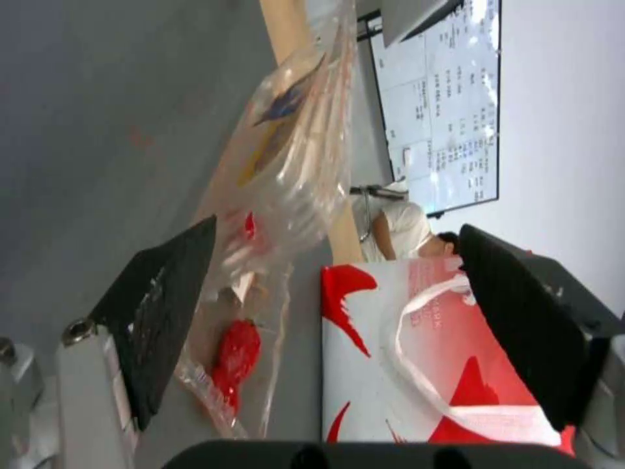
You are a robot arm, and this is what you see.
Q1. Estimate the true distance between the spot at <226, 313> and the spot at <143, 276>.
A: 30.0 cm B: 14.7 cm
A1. B

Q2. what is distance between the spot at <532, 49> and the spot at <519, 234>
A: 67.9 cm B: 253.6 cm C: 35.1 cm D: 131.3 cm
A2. D

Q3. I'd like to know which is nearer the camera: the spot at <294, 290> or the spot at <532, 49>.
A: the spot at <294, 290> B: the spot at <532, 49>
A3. A

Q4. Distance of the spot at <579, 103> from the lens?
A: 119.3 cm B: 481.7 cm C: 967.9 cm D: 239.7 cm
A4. D

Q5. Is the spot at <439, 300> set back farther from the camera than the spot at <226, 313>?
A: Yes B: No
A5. A

